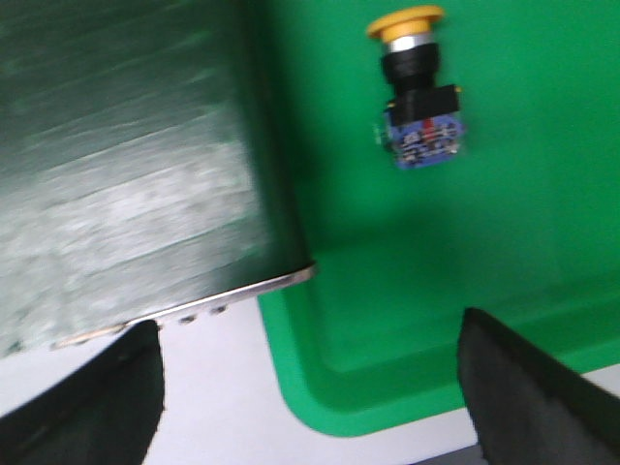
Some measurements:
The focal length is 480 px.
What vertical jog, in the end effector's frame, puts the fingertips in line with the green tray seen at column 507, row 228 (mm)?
down: 29 mm

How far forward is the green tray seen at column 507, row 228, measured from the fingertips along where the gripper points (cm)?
15.7 cm

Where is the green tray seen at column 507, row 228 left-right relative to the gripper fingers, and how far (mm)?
right: 110 mm

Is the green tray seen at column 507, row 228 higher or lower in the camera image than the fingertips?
higher

